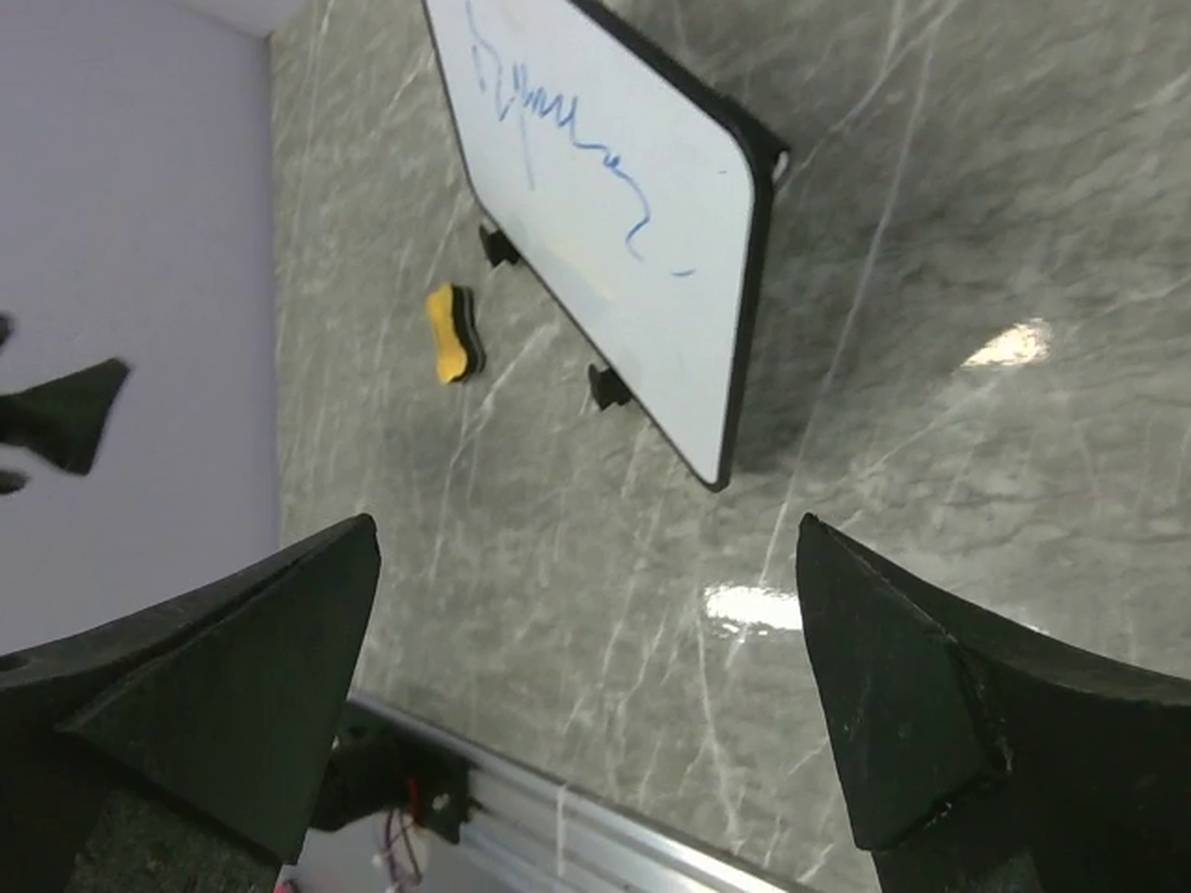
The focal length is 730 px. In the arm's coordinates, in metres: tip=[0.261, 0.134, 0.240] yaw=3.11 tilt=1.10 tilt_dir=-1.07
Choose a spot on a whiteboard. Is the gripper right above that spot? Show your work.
Whiteboard: pixel (629, 196)
Where the gripper would land: (984, 484)
Offset right in the picture: about -0.095 m
Offset up in the picture: about 0.118 m
Picture right, in the arm's axes = (cos(yaw), sin(yaw)) = (cos(3.11), sin(3.11)) = (-1.000, 0.032)
Picture up, in the arm's axes = (-sin(yaw), cos(yaw)) = (-0.032, -1.000)
Move = offset right * picture right + offset up * picture up = -0.095 * (-1.000, 0.032) + 0.118 * (-0.032, -1.000) = (0.091, -0.121) m
Target = tip + move = (0.261, 0.134) + (0.091, -0.121) = (0.352, 0.013) m
Length of the move = sqrt(0.091^2 + (-0.121)^2) = 0.151 m
Lined up (within 0.02 m)? 0.151 >= 0.02, so no
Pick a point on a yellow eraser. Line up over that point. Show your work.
Yellow eraser: pixel (453, 306)
Where the gripper would land: (984, 484)
Offset right in the picture: about -0.362 m
Offset up in the picture: about 0.121 m
Picture right, in the arm's axes = (cos(yaw), sin(yaw)) = (cos(3.11), sin(3.11)) = (-1.000, 0.032)
Picture up, in the arm's axes = (-sin(yaw), cos(yaw)) = (-0.032, -1.000)
Move = offset right * picture right + offset up * picture up = -0.362 * (-1.000, 0.032) + 0.121 * (-0.032, -1.000) = (0.358, -0.133) m
Target = tip + move = (0.261, 0.134) + (0.358, -0.133) = (0.619, 0.001) m
Length of the move = sqrt(0.358^2 + (-0.133)^2) = 0.382 m
Already lined up (within 0.02 m)? 0.382 >= 0.02, so no
